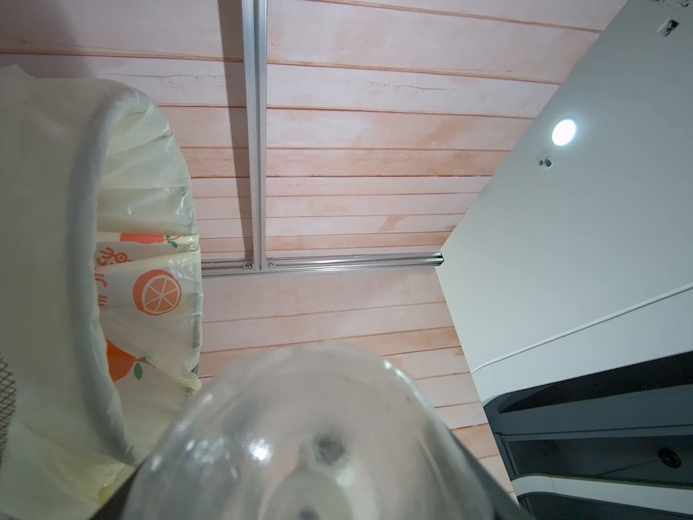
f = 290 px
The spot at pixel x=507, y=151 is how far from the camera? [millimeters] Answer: Approx. 704 millimeters
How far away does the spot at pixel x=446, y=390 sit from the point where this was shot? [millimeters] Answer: Approx. 797 millimeters
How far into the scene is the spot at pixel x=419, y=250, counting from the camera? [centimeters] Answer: Approx. 95.5 centimeters
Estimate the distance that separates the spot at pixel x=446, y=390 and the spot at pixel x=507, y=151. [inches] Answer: Approx. 22.2 inches
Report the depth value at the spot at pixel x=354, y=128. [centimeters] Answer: Approx. 55.3 centimeters
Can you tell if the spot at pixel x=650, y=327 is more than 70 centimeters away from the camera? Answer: Yes
